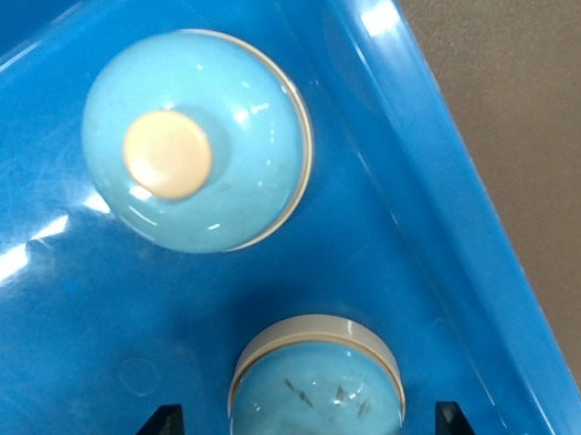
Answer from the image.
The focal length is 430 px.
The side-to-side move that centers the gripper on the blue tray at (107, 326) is 73 mm left.
